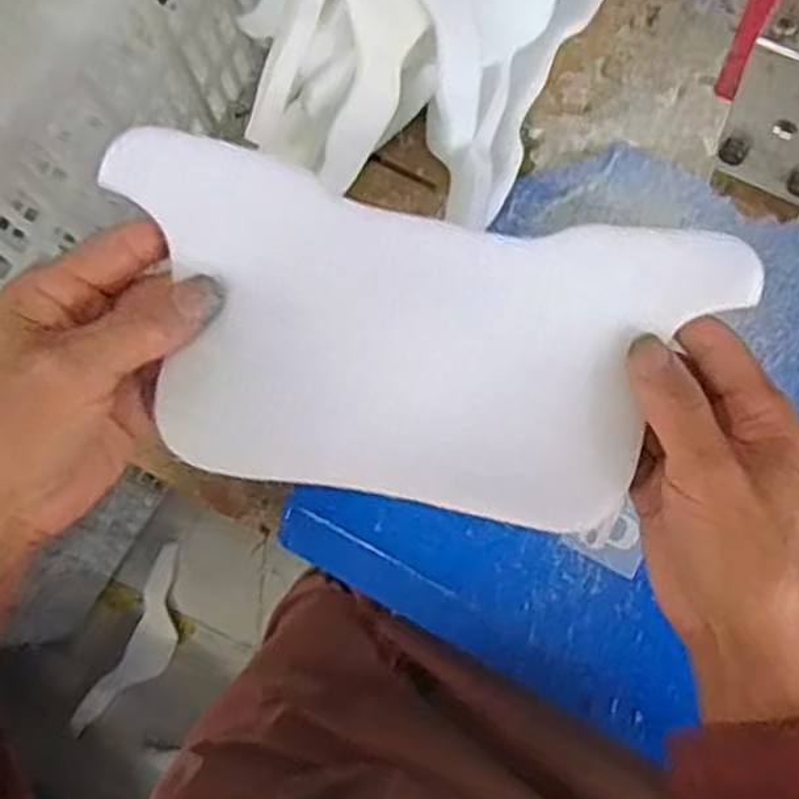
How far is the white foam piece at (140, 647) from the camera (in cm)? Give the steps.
Opposite edges: (178, 542), (75, 736)
Actual size ≈ 26.9 cm
Apparent size = √((178 − 75)² + (736 − 542)²) = 220 px
Focal length ≈ 900 px
Distance = focal length × actual size ÷ apparent size = 900 × 26.9 ÷ 220 = 110.0 cm
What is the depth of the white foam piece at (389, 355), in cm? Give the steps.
Opposite edges: (96, 175), (759, 300)
Actual size ≈ 26.0 cm
Apparent size = √((759 − 96)² + (300 − 175)²) = 675 px
Distance = focal length × actual size ÷ apparent size = 900 × 26.0 ÷ 675 = 34.7 cm
